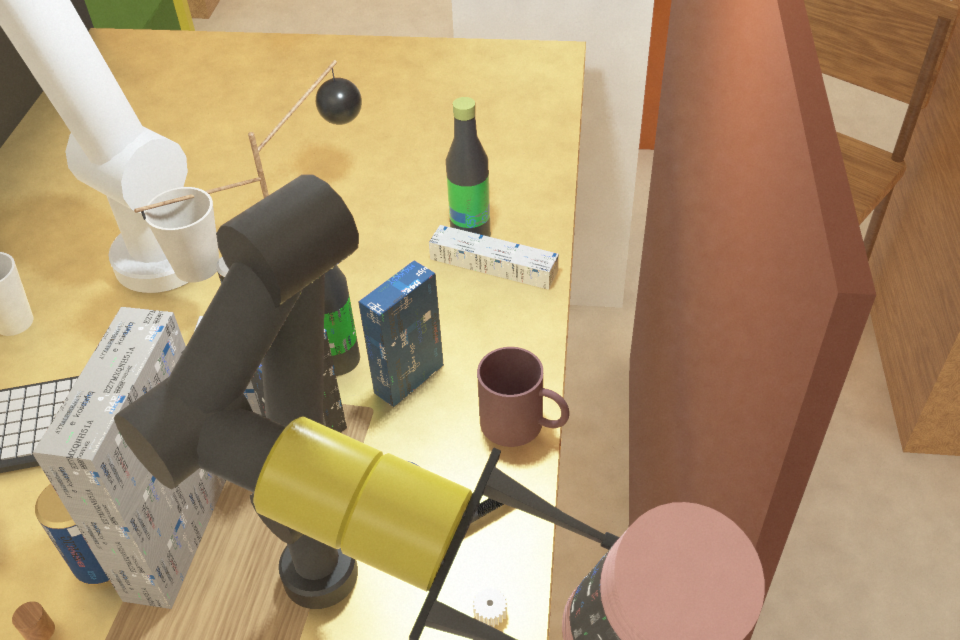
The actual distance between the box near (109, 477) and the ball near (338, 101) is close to 0.66 m.
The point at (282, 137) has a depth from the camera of 1.65 m.
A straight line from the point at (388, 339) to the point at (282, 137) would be 0.64 m long.
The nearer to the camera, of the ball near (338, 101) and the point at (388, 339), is the point at (388, 339).
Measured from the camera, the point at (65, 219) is 1.51 m away.
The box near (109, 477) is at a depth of 0.88 m.
